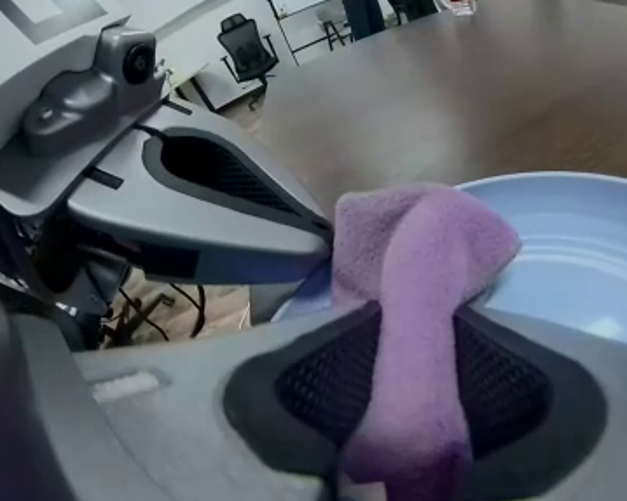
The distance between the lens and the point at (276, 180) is 5 in.
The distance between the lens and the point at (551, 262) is 4 in.
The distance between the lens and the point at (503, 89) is 7 in.
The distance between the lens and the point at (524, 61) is 8 in.
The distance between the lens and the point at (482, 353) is 3 in.
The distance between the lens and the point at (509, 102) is 7 in.
